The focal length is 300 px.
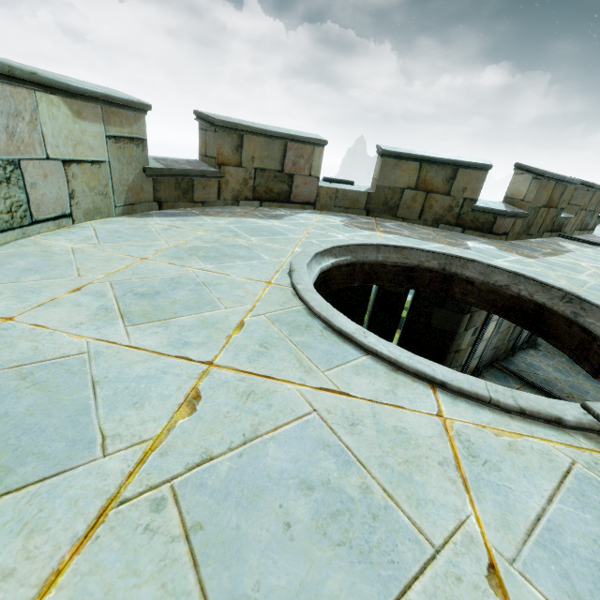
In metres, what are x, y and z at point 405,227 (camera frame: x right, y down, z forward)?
(2.27, -1.56, 6.45)

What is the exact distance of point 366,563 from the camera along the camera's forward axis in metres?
0.91

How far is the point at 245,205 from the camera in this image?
6.06m

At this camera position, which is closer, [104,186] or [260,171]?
[104,186]

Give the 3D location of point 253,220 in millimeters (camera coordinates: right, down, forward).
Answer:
(-773, -1319, 4996)

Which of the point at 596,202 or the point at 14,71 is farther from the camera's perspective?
the point at 596,202

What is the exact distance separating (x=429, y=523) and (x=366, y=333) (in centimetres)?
114

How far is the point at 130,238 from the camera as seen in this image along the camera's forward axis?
10.9ft

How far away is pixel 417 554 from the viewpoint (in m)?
0.95

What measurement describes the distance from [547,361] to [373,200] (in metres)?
9.63

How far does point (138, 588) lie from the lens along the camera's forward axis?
792mm

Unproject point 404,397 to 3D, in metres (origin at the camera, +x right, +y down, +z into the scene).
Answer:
(0.56, 0.52, 1.60)

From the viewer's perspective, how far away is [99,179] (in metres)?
3.71

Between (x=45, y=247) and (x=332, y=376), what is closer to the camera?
(x=332, y=376)

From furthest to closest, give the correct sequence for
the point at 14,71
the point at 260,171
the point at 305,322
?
the point at 260,171, the point at 14,71, the point at 305,322

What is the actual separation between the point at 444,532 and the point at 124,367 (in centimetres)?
154

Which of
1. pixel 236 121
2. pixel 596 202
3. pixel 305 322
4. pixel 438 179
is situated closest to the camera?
pixel 305 322

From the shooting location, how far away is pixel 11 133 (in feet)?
8.65

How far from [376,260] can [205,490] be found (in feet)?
13.0

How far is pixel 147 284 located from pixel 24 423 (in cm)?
136

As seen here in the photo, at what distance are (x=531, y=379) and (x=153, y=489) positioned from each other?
11775mm

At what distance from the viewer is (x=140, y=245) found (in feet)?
10.4

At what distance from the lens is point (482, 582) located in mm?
907
